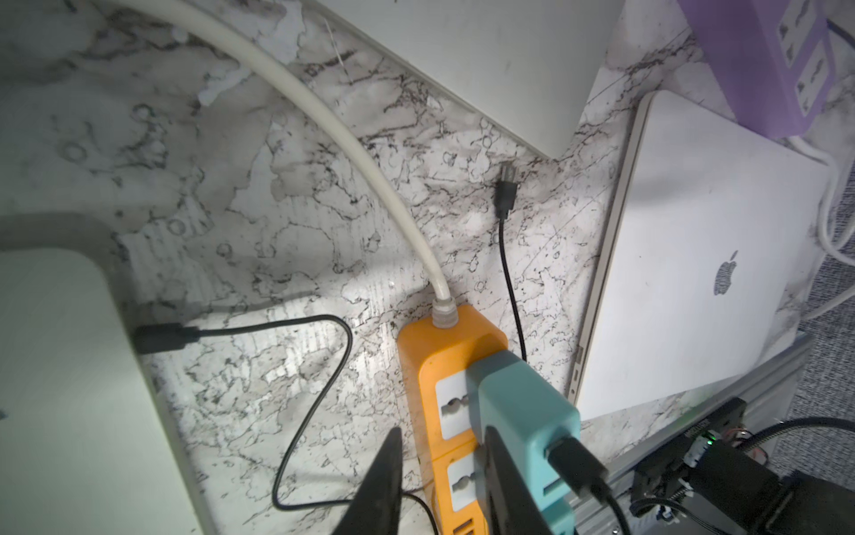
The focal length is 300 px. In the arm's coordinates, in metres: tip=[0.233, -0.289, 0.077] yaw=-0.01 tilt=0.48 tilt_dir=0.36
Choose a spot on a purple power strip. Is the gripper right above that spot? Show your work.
Purple power strip: pixel (764, 41)
Spot straight below the gripper: (380, 344)
Gap right in the picture ≈ 0.226 m
Gap up in the picture ≈ 0.144 m
Picture right, in the arm's axes = (cos(yaw), sin(yaw)) = (cos(-0.01), sin(-0.01)) = (1.000, -0.010)
Picture up, in the arm's axes = (-sin(yaw), cos(yaw)) = (0.010, 1.000)
Move = gap right * picture right + gap up * picture up = 0.226 * (1.000, -0.010) + 0.144 * (0.010, 1.000) = (0.227, 0.142) m
Goal = tip + move = (0.233, -0.289) + (0.227, 0.142) = (0.460, -0.147) m
Distance to move = sqrt(0.227^2 + 0.142^2) = 0.268 m
Lined up (within 0.02 m)? 0.268 >= 0.02, so no
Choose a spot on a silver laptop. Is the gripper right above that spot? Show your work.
Silver laptop: pixel (717, 197)
Spot straight below the gripper: (380, 344)
Gap right in the picture ≈ 0.246 m
Gap up in the picture ≈ 0.060 m
Picture right, in the arm's axes = (cos(yaw), sin(yaw)) = (cos(-0.01), sin(-0.01)) = (1.000, -0.010)
Picture up, in the arm's axes = (-sin(yaw), cos(yaw)) = (0.010, 1.000)
Move = gap right * picture right + gap up * picture up = 0.246 * (1.000, -0.010) + 0.060 * (0.010, 1.000) = (0.247, 0.058) m
Goal = tip + move = (0.233, -0.289) + (0.247, 0.058) = (0.480, -0.231) m
Distance to move = sqrt(0.247^2 + 0.058^2) = 0.254 m
Lined up (within 0.02 m)? 0.254 >= 0.02, so no
